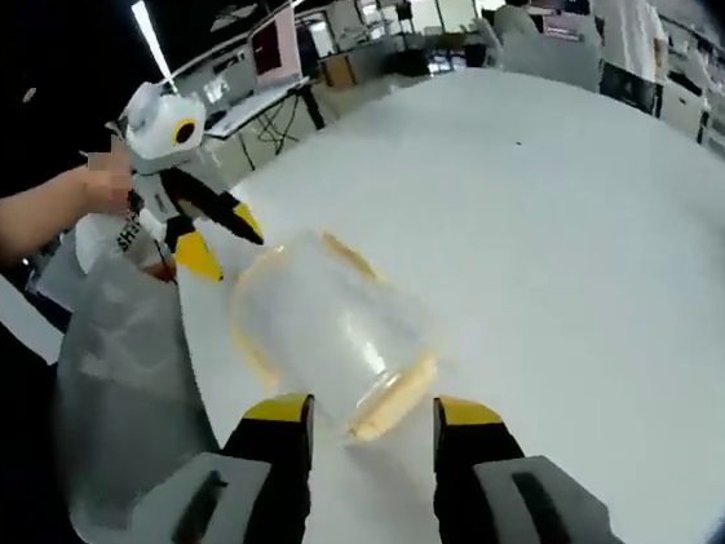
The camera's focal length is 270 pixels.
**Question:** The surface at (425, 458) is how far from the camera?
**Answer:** Estimated at 16.7cm.

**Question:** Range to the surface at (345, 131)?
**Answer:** The surface at (345, 131) sits about 61.4cm away.

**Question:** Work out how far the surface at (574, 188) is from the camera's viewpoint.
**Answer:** Maybe 28.3cm.

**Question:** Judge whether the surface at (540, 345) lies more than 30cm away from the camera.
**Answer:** no

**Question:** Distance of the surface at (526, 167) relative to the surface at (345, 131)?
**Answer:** Close to 44.2cm.

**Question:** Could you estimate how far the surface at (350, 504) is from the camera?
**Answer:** The surface at (350, 504) sits about 15.6cm away.

